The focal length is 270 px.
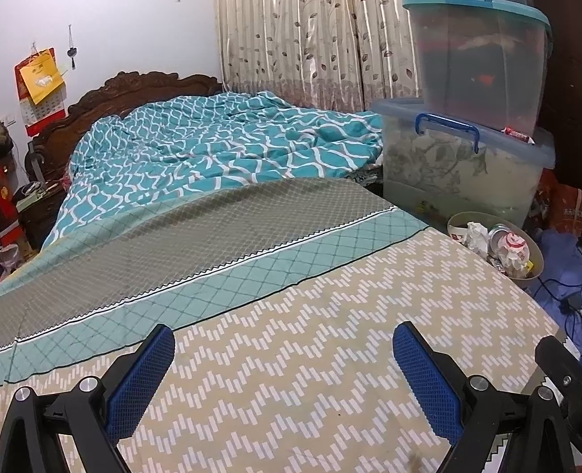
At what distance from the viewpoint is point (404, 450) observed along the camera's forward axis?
0.520 ft

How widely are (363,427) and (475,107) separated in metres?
0.652

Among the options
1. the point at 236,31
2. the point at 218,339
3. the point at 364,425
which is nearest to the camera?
the point at 364,425

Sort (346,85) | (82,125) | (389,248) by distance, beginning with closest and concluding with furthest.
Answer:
1. (389,248)
2. (346,85)
3. (82,125)

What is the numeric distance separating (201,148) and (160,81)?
1.466 m

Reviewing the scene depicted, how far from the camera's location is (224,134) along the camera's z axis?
1.235 metres

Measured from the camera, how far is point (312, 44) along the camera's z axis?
1379 millimetres

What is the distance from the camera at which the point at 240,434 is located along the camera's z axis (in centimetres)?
18.5

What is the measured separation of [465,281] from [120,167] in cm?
137.3

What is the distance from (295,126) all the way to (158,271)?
2.995ft

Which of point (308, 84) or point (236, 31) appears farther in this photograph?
point (236, 31)

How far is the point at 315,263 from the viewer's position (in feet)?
1.248

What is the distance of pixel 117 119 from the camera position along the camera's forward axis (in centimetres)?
166.6

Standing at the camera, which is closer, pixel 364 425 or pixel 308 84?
pixel 364 425

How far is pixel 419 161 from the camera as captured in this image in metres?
0.594

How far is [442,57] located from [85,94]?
236.9cm

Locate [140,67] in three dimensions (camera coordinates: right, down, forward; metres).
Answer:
(-1.255, -1.452, 1.731)

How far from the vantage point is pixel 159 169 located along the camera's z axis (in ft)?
3.088

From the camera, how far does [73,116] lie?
1497 mm

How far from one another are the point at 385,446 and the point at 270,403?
11.0 centimetres

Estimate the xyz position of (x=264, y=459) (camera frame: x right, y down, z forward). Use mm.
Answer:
(-21, 179, 166)

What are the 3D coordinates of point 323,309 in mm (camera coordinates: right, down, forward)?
(38, 83, 304)
